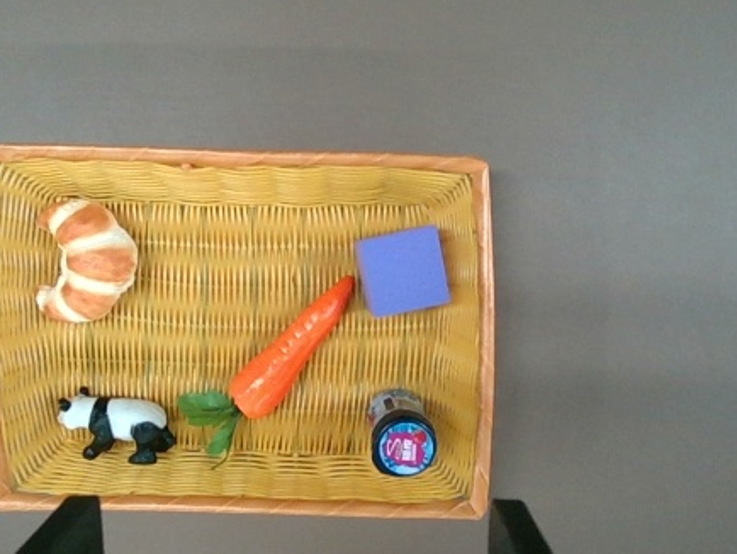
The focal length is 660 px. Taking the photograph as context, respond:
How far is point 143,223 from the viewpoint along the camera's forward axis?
0.547 metres

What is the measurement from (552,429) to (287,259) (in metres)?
0.278

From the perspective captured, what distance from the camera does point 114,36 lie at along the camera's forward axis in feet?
1.783

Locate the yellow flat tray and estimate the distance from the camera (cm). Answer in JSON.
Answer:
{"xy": [230, 214], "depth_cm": 55.3}

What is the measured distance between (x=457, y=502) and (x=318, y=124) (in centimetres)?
33.1

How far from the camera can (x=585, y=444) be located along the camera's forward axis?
0.591 m

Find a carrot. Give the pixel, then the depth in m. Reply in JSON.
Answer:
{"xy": [292, 347], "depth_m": 0.533}

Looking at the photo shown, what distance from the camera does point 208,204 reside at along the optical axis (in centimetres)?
55.0

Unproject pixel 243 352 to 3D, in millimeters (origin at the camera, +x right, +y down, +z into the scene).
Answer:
(-108, 65, 561)

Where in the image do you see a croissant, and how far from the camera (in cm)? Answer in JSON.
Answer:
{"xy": [85, 260], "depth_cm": 49.8}

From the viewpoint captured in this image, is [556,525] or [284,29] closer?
[284,29]

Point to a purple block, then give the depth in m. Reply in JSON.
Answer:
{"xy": [403, 271], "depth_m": 0.502}

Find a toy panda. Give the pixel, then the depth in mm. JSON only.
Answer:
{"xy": [119, 422], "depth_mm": 526}

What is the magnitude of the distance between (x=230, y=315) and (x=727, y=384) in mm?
444

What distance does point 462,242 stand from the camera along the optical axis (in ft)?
1.729

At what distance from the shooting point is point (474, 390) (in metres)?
0.520

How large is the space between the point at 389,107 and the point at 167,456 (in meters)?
0.351

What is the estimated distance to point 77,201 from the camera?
513mm

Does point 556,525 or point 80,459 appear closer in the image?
point 80,459

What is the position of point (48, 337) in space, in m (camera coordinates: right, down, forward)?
(-0.271, 0.051, 0.542)

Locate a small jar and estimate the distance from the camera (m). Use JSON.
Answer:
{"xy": [403, 435], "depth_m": 0.487}

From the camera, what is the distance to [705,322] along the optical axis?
1.942ft
